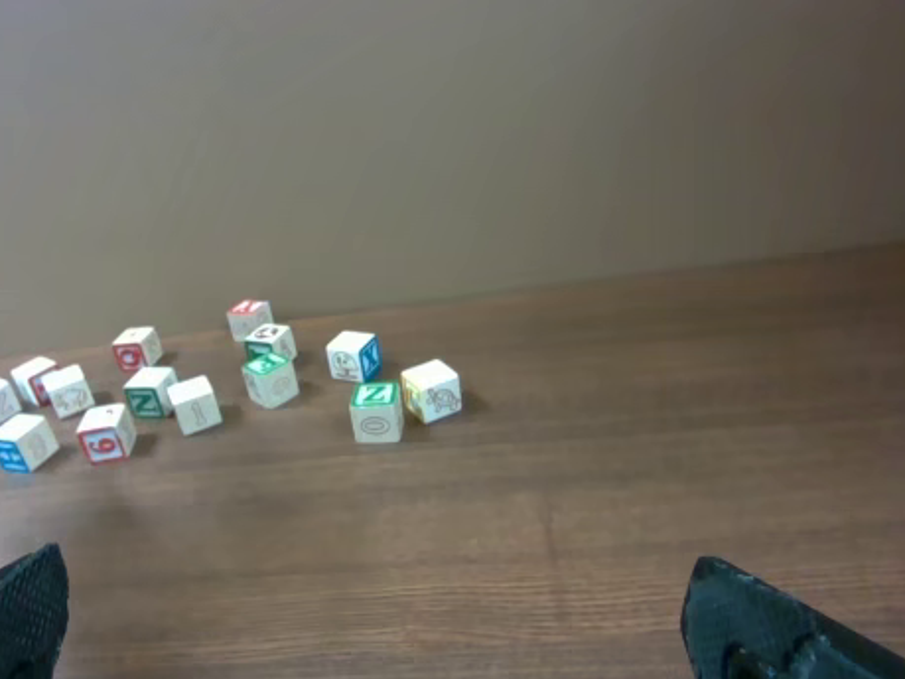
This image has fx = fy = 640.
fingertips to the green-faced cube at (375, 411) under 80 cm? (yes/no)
Yes

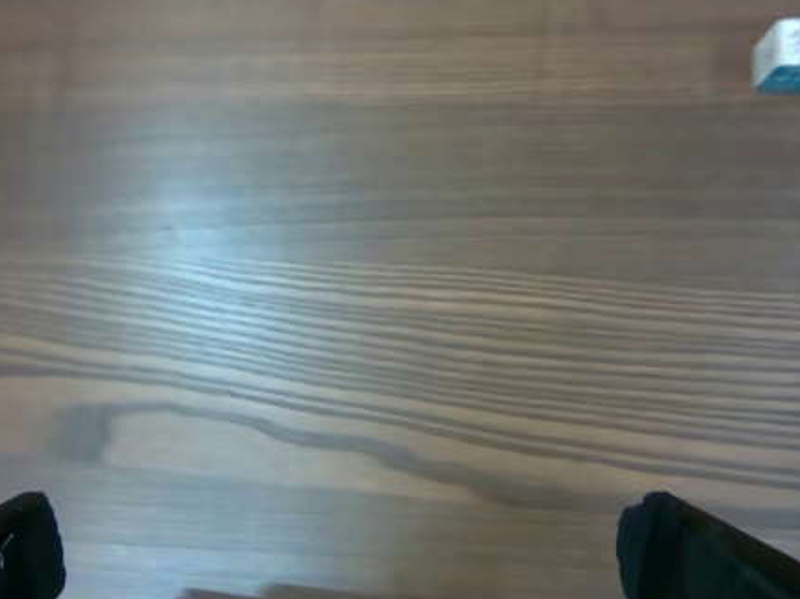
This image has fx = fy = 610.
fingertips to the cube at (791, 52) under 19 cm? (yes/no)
No

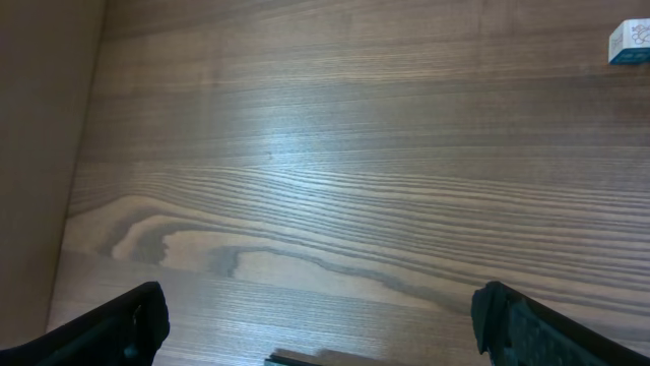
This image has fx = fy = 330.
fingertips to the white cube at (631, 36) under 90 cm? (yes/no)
Yes

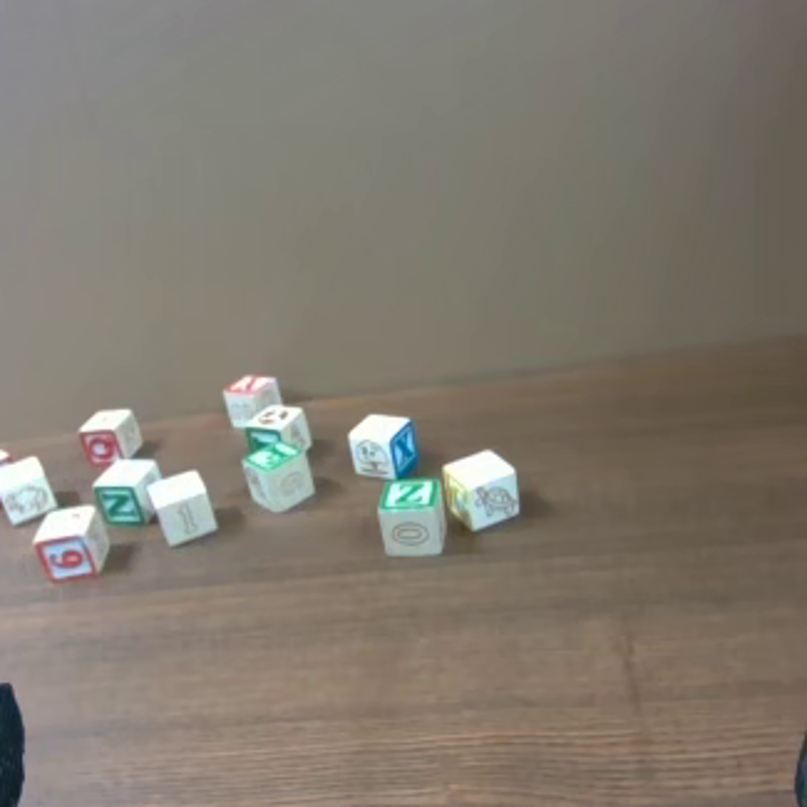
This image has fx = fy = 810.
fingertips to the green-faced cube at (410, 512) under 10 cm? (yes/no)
No

